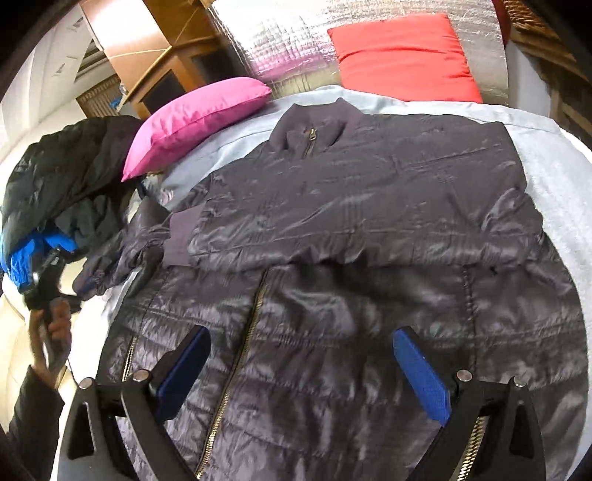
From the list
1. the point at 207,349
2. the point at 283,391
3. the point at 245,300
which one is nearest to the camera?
the point at 207,349

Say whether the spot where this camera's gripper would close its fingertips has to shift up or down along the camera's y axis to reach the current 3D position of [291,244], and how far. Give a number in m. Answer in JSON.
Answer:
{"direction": "up", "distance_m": 0.049}

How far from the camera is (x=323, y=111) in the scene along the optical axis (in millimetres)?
360

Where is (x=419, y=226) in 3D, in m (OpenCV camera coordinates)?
(0.092, -0.025, 0.155)

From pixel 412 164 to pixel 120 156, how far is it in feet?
2.141

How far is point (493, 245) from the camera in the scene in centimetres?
11.9

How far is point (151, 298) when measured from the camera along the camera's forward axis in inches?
10.30

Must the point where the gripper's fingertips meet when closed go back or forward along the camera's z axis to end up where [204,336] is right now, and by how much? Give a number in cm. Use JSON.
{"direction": "back", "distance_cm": 2.7}

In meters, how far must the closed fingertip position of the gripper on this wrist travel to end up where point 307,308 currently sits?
0.047

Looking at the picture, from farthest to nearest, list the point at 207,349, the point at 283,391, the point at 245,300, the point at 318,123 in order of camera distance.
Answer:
the point at 318,123
the point at 245,300
the point at 283,391
the point at 207,349

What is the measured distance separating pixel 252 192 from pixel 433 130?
241mm

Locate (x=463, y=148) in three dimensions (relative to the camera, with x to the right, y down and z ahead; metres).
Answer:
(0.172, -0.117, 0.171)

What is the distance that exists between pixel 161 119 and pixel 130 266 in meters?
0.324

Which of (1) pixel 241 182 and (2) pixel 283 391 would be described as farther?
(1) pixel 241 182

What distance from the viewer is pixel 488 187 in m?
0.139

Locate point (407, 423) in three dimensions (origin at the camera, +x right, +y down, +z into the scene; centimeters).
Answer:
(6.5, 9.9, 10.0)

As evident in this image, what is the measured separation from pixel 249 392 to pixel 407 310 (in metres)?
0.131

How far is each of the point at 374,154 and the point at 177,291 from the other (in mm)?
282

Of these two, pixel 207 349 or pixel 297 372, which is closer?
pixel 207 349

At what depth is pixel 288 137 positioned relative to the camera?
364 millimetres

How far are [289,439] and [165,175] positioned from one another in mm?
622

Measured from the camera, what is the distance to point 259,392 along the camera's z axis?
146mm

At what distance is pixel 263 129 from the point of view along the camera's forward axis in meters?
0.405

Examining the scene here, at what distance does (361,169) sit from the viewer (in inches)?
8.38

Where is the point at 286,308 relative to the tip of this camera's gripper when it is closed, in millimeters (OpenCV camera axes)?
(-11, 4, 54)

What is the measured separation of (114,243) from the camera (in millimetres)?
414
